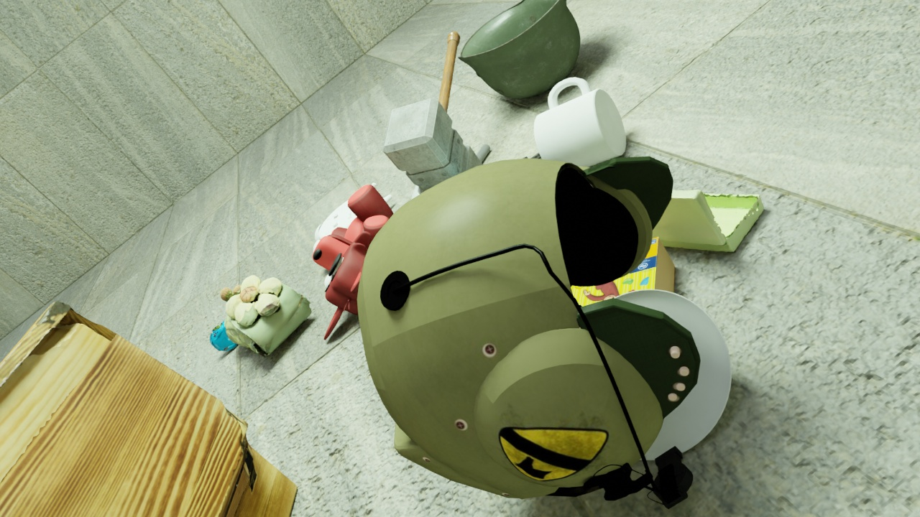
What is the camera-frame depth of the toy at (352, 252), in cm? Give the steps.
Edge pixels: (377, 190), (324, 339)
Actual size across the line of sight ≈ 23.5 cm
Size in the image = √((377 - 324)² + (339 - 190)²) = 158 px
Focal length ≈ 660 px
Distance = focal length × actual size / size in the image = 660 × 23.5 / 158 = 98.2 cm
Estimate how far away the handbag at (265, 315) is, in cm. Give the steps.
Edge pixels: (225, 312), (311, 312)
Actual size across the line of sight ≈ 13.8 cm
Size in the image = 311 - 225 = 86 px
Distance = focal length × actual size / size in the image = 660 × 13.8 / 86 = 105.9 cm
